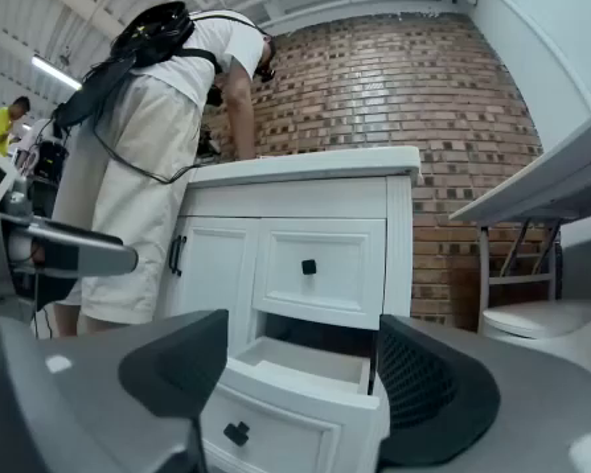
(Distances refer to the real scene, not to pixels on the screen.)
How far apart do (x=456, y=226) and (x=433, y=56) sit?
3.241 ft

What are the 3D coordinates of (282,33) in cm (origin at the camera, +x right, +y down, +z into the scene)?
(-12.7, -173.3, 122.0)

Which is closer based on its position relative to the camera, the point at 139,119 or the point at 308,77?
the point at 139,119

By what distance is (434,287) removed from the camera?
0.690 m

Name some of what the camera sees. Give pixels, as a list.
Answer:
- drawer (286, 419)

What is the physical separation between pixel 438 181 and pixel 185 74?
3.262ft

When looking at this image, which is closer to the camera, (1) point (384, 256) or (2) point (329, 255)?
(1) point (384, 256)

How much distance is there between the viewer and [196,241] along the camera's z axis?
553 millimetres

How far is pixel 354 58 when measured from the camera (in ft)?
3.020

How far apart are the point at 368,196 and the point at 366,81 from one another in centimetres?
95.0

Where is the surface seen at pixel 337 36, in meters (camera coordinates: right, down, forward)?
(0.294, -1.403, 0.993)

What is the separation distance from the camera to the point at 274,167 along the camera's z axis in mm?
438

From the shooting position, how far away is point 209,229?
1.761ft

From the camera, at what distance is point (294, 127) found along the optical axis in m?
1.023

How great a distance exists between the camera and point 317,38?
105.9 cm

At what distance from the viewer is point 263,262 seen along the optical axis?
45.7 centimetres

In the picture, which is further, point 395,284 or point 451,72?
point 451,72

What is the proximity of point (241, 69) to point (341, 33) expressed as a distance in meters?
1.074
